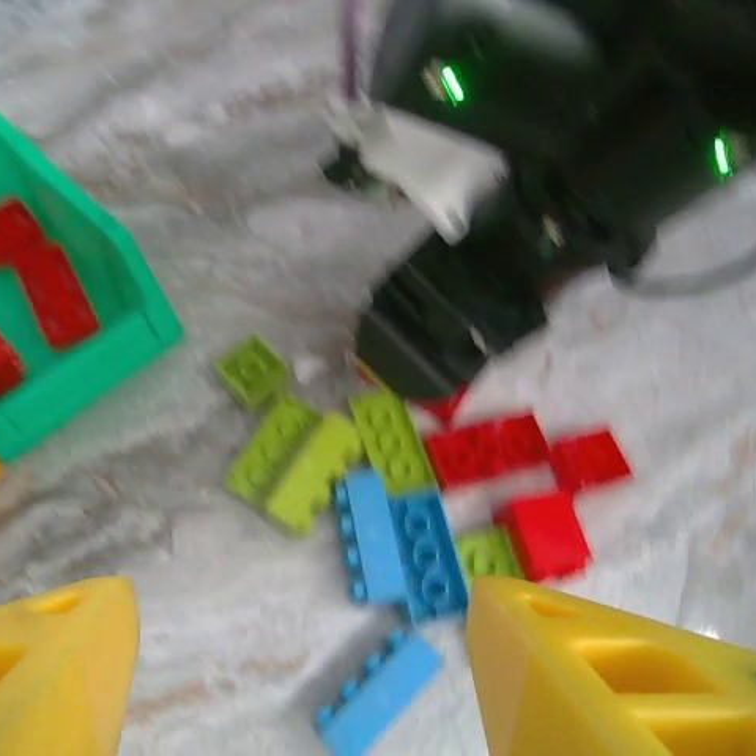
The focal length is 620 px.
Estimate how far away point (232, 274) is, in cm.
41.2
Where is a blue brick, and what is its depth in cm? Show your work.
Location: (370, 704)
Opposite edges: (361, 681), (398, 715)
Apparent size = √((398 − 361)² + (715 − 681)²) = 50 px
Real size ≈ 2.1 cm
Depth = focal length × real size / apparent size = 620 × 2.1 / 50 = 26.0 cm
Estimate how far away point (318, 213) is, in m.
0.437
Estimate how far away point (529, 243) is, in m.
0.233
